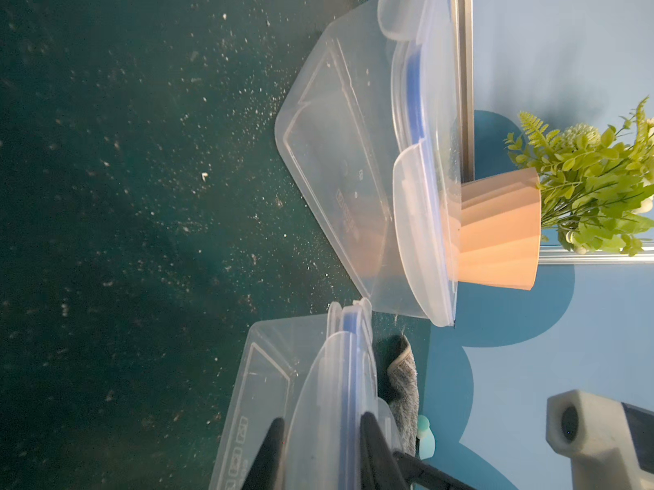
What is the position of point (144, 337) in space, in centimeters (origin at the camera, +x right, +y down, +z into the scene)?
(-6.6, 3.1, 9.5)

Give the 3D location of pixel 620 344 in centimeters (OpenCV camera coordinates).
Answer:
(61.7, 19.6, 58.3)

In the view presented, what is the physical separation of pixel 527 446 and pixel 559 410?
21.97 inches

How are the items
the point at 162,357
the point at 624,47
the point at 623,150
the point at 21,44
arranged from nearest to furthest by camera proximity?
the point at 21,44 < the point at 162,357 < the point at 623,150 < the point at 624,47

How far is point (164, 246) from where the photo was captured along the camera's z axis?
10.3 cm

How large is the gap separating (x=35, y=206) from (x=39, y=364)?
4.1 cm

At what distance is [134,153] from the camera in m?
0.095

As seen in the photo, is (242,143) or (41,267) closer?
(41,267)

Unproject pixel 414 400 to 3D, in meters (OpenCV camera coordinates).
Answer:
(0.113, 0.190, 0.348)

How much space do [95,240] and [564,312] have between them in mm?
851

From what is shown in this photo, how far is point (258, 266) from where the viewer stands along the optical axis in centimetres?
14.8

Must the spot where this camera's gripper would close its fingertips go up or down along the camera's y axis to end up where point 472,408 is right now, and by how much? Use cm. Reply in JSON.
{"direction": "down", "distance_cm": 28.4}

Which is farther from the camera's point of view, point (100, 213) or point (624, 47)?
point (624, 47)

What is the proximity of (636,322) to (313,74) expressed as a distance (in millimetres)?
825

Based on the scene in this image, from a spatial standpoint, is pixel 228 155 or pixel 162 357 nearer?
pixel 162 357

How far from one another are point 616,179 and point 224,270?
52.7 centimetres

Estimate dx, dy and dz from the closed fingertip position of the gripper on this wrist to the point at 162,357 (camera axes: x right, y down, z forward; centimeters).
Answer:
(-6.0, -1.7, 1.0)

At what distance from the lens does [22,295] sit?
0.227ft

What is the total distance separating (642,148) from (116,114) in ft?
1.855

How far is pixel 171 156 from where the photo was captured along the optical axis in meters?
0.106

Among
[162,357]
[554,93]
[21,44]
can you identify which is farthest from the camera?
[554,93]

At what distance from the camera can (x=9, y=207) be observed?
6.8 cm

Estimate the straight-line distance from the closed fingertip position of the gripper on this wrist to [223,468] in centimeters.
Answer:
7.1

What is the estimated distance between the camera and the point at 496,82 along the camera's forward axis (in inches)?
20.68

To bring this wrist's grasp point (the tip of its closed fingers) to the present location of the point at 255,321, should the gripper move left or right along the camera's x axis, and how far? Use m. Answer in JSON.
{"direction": "left", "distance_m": 0.036}

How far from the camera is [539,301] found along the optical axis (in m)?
0.673

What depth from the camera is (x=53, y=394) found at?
7.3 centimetres
